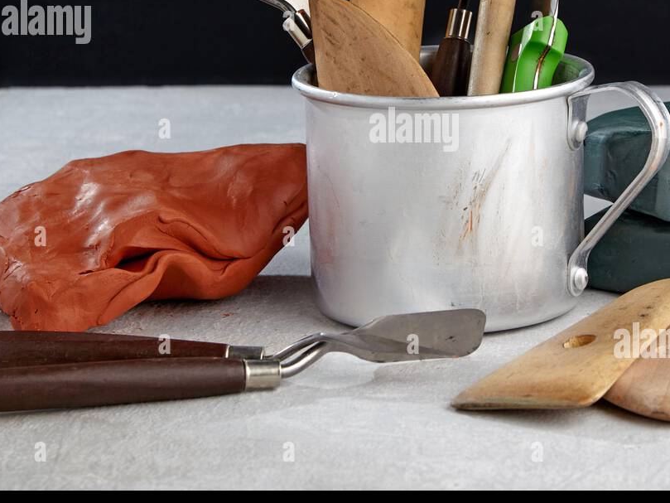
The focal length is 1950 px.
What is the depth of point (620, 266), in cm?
66.5
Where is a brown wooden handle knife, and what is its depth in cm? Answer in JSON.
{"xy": [65, 350], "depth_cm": 59.3}
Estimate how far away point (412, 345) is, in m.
0.602
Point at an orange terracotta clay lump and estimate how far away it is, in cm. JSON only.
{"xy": [133, 231], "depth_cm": 64.0}
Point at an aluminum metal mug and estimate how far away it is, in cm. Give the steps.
Pixel: (460, 199)
Edges: (310, 222), (662, 163)
Size in the image = √((662 − 310)² + (222 − 163)²) = 357 px
True size ≈ 11.3 cm
Distance from the camera = focal length × true size ÷ size in the image = 1950 × 11.3 ÷ 357 = 61.7 cm
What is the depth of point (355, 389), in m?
0.597
